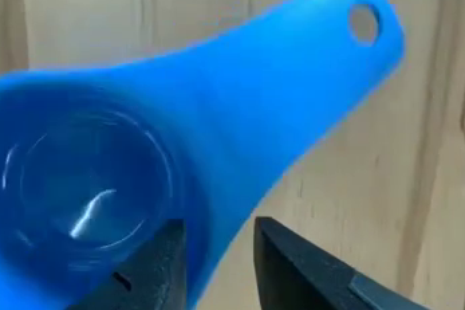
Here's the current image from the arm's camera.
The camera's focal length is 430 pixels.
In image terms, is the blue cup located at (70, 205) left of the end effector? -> yes
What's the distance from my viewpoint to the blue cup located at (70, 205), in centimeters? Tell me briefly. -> Roughly 14.7cm.
